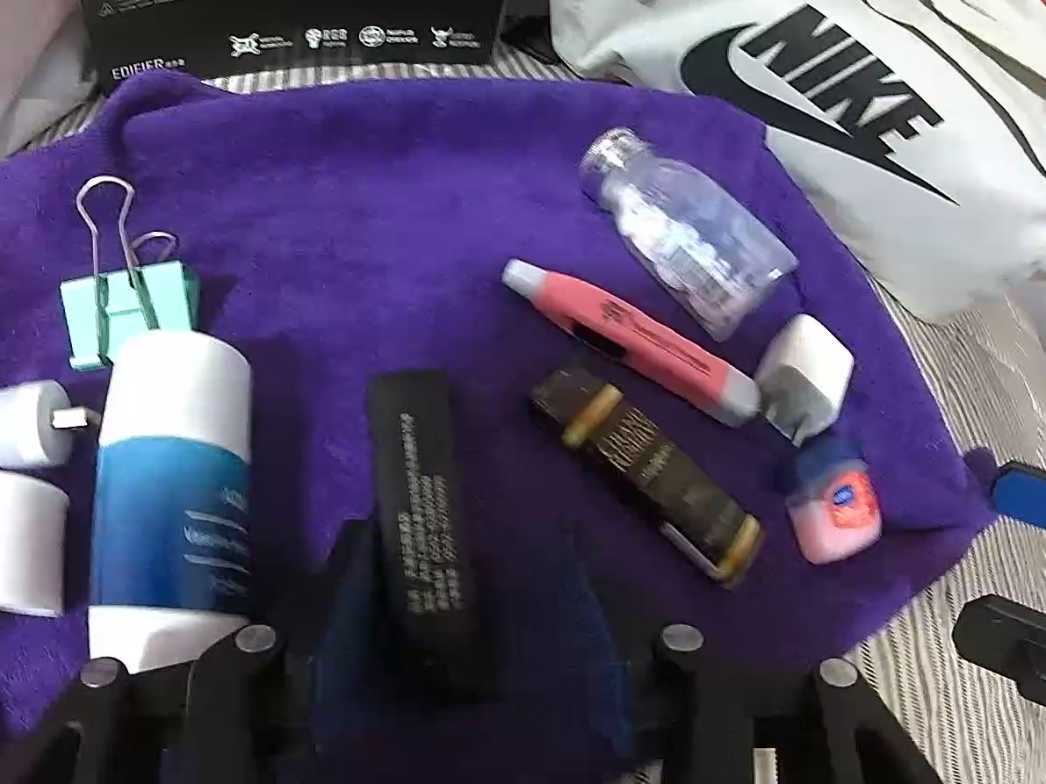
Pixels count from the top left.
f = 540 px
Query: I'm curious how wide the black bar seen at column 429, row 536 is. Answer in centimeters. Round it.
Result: Maybe 2 cm.
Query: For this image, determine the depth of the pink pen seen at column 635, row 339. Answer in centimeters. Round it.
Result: 15 cm.
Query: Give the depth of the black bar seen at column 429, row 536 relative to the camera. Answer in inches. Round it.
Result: Estimated at 5 in.
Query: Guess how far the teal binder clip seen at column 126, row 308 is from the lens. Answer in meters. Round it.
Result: 0.13 m from the camera.
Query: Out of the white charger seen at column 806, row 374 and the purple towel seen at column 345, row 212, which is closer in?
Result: It's the white charger.
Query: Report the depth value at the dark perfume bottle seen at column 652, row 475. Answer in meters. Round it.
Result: I'd estimate 0.13 m.
